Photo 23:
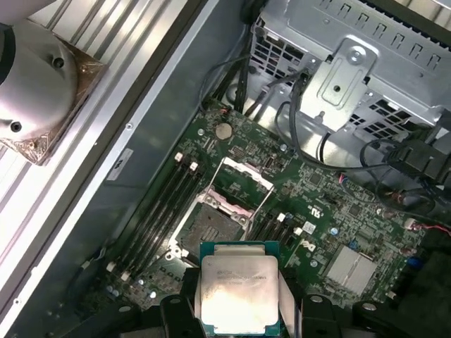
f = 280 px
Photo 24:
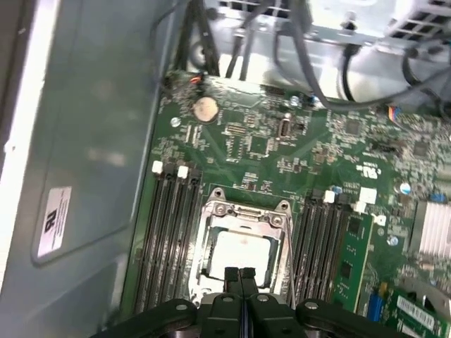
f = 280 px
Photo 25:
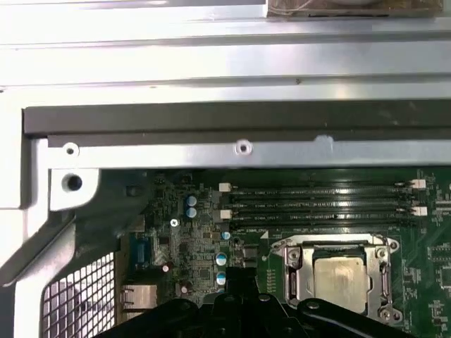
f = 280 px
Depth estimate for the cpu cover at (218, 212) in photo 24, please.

23 cm or so.

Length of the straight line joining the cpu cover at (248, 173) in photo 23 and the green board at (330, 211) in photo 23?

Around 11 cm, point to point.

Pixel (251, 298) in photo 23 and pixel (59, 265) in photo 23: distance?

About 17 cm apart.

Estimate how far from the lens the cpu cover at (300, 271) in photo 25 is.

About 22 cm.

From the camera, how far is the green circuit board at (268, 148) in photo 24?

I'd say 23 cm.

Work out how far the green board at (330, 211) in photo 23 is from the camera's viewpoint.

About 33 cm from the camera.

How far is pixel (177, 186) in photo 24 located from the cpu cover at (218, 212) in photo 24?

My estimate is 4 cm.

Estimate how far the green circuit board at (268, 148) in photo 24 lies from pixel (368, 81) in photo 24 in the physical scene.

It's about 11 cm.

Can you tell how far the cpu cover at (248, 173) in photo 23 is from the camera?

33 cm.

